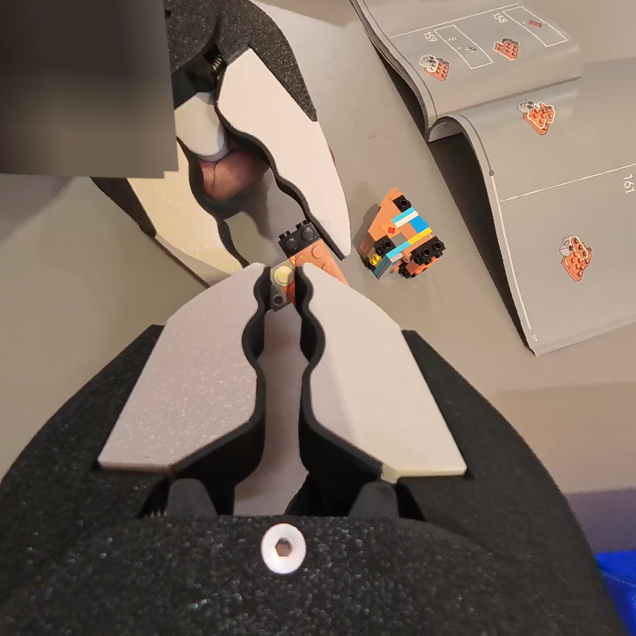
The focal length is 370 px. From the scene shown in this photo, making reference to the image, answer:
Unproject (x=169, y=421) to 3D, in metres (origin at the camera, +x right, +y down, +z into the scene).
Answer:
(-0.029, 0.019, 0.070)

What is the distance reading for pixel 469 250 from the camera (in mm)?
259

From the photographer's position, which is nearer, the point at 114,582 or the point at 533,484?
the point at 114,582

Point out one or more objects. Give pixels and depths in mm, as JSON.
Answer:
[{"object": "assembly", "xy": [308, 246], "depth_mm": 148}, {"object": "open instruction booklet", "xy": [581, 208], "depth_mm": 248}, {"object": "finished multicoloured sub-build", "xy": [398, 237], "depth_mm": 220}]

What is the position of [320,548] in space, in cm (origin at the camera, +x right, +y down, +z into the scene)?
(0.0, 3.1, 5.3)

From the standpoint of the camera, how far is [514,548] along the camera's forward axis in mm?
60

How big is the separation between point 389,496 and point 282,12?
1.201 feet

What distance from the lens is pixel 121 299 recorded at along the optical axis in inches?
9.06

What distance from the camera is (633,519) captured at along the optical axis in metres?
0.235

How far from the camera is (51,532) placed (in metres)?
0.053

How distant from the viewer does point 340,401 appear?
0.257 feet

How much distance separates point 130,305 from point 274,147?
15.0 centimetres

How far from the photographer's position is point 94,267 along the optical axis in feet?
0.763

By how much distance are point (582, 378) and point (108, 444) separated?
271 millimetres

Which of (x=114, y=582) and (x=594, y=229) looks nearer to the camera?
(x=114, y=582)

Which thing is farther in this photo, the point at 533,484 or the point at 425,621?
the point at 533,484

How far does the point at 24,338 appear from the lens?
0.719ft

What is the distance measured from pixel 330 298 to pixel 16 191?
0.880ft
